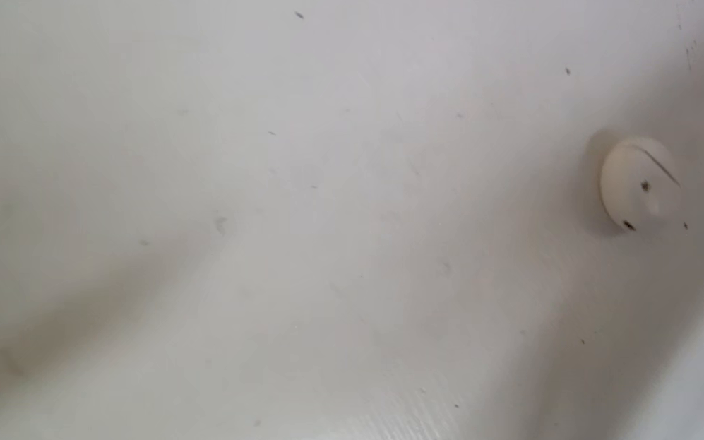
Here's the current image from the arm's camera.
How much distance separates the camera from the spot at pixel [480, 80]? (Unit: mm) Use a full sentence.
Answer: Relative to the camera, the spot at pixel [480, 80] sits at a depth of 252 mm.
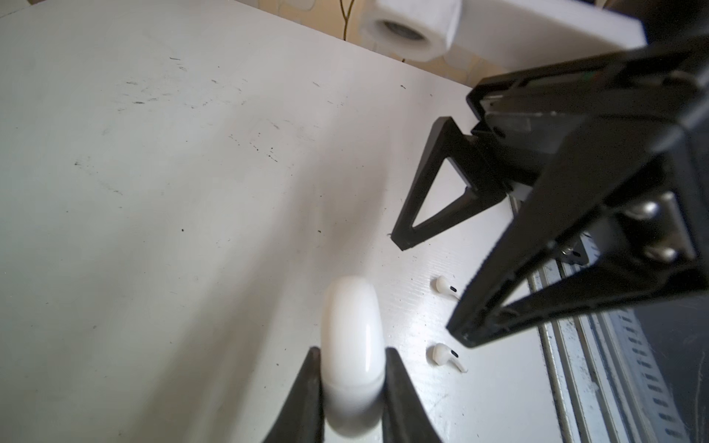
How much distance separates the camera from the spot at pixel [457, 309]? (Unit: mm) Use a full sentence.
Answer: Relative to the camera, the spot at pixel [457, 309] sits at a depth of 95 mm.
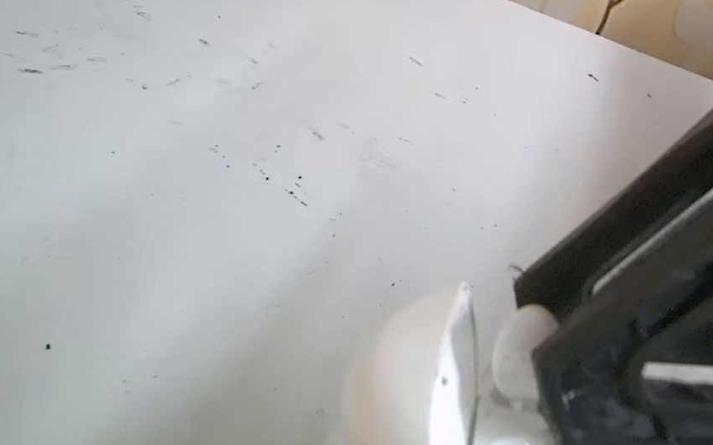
How much distance separates the camera from the spot at pixel [623, 109]? (Unit: mm) Use a full sentence.
Answer: Relative to the camera, the spot at pixel [623, 109] sits at a depth of 429 mm.
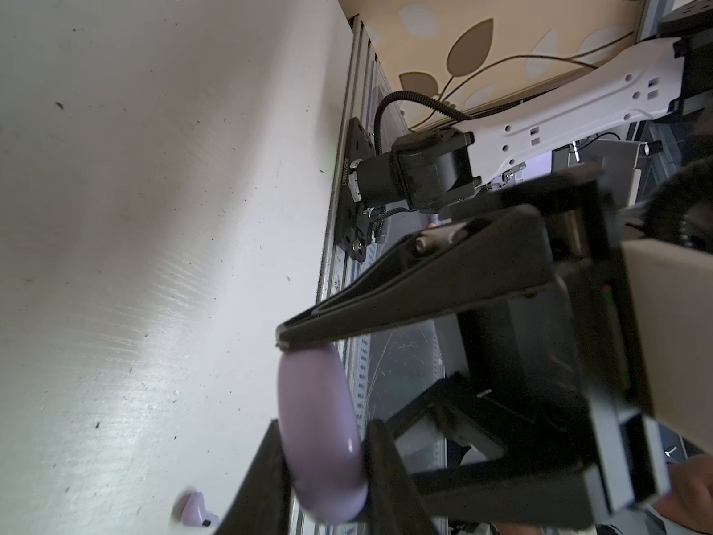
How much distance separates the camera from the spot at pixel [608, 378]? (Unit: mm) Use a full sentence.
Answer: Relative to the camera, the spot at pixel [608, 378] sits at a depth of 94 mm.
